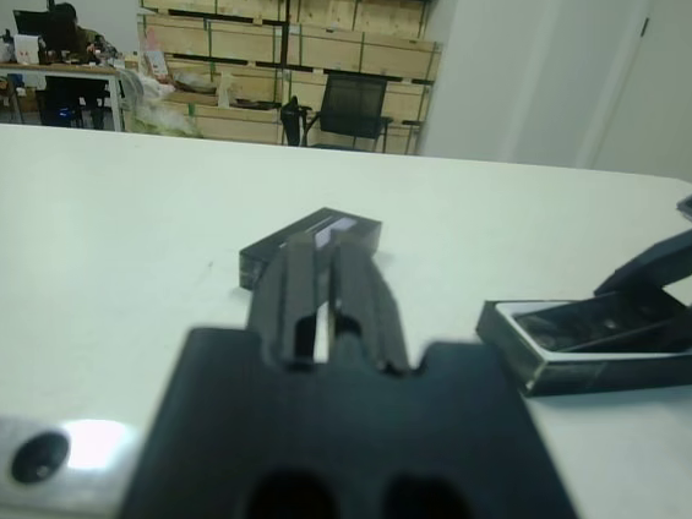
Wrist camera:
Operator: Camera-to-pixel 500,27 range?
A) 76 cm
B) 410 cm
C) 134 cm
D) 234 cm
Robot: D
Operator: Tell me the distance between the camera and pixel 671,211.
A) 536 cm
B) 54 cm
C) 116 cm
D) 249 cm
Robot: B
Operator: How far is pixel 151,114 located from pixel 671,211?
A) 420 cm
B) 135 cm
C) 238 cm
Robot: C
Operator: Pixel 17,383 or pixel 359,86, which one's closer?
A) pixel 359,86
B) pixel 17,383
Robot: B
Operator: What's the straight distance from pixel 359,86 over to pixel 17,383?
A) 236 cm
B) 486 cm
Robot: A
Operator: Does pixel 151,114 fall at a range of less than 100 cm from the camera?
A) No
B) Yes
Robot: A
